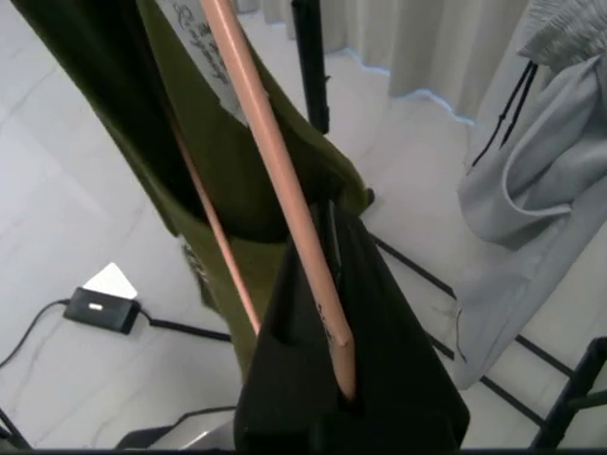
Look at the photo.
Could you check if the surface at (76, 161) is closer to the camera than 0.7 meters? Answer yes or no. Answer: no
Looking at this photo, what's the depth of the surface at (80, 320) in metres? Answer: 1.17
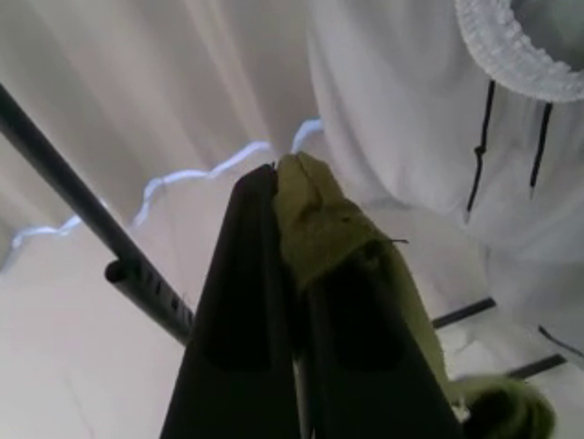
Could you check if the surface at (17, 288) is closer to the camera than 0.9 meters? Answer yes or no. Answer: no
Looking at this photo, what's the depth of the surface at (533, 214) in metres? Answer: 0.59
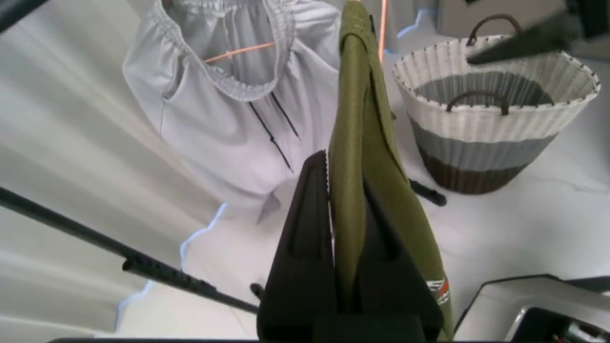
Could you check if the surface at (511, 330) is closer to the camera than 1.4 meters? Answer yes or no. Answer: yes
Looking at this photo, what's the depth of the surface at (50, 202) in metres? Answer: 1.02
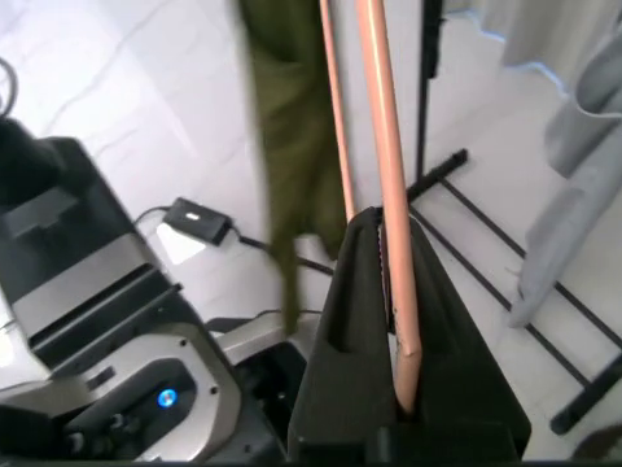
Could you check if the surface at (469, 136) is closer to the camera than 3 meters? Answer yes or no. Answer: yes
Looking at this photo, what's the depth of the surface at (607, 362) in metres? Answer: 1.00
